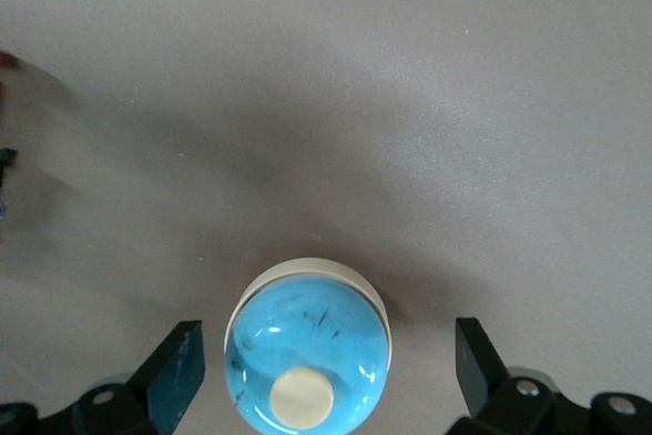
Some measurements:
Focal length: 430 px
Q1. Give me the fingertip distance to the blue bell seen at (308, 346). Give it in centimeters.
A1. Around 2.8 cm to the blue bell seen at (308, 346).

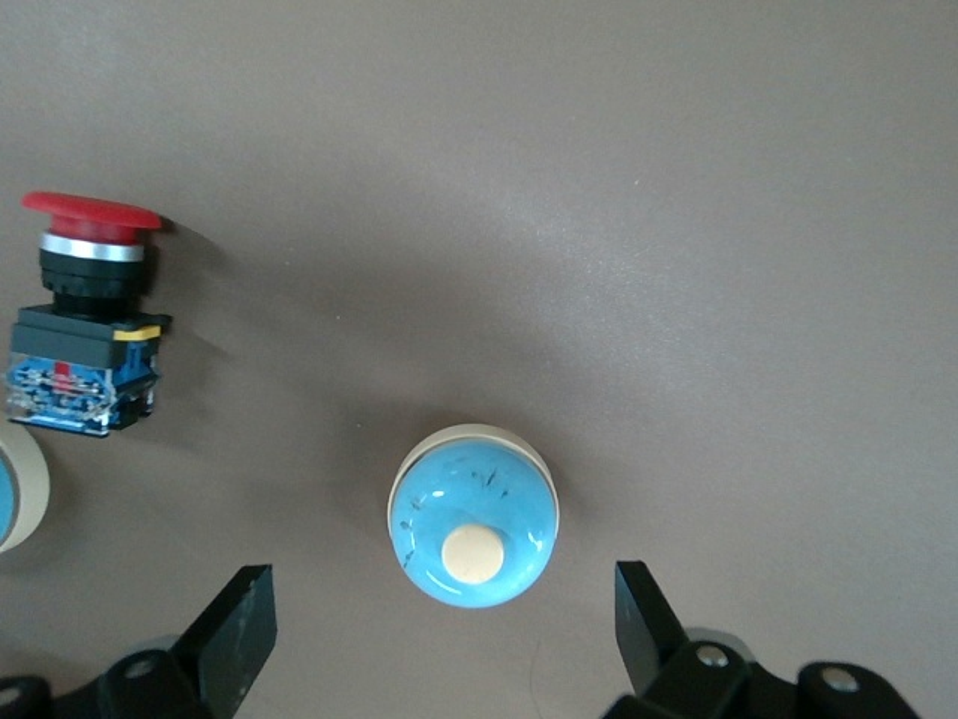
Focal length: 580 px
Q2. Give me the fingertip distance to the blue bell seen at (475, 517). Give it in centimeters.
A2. Around 2.6 cm to the blue bell seen at (475, 517).

